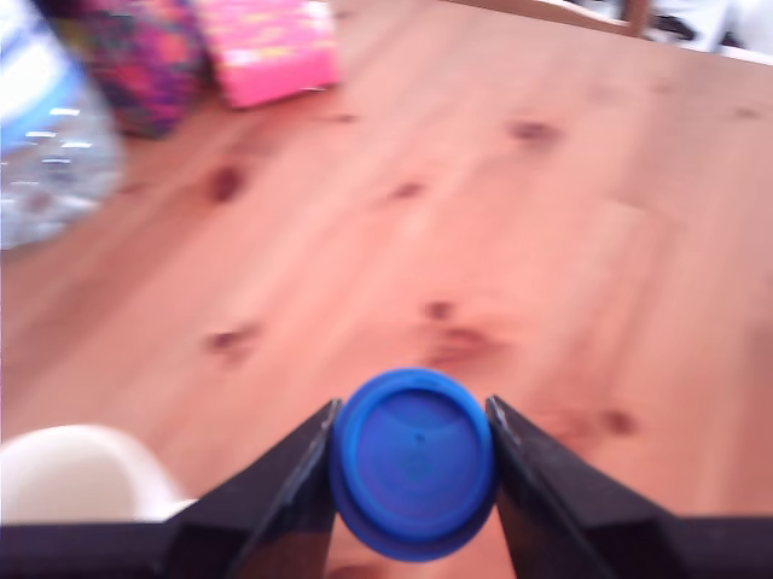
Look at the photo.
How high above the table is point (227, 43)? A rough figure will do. About 4 centimeters
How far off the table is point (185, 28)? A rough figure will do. About 6 centimeters
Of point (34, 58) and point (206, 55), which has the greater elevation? Point (34, 58)
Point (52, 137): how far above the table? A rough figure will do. About 6 centimeters
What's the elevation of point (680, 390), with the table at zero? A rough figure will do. About 0 centimeters
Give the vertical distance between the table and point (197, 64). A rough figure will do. About 3 centimeters
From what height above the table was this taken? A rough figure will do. About 26 centimeters
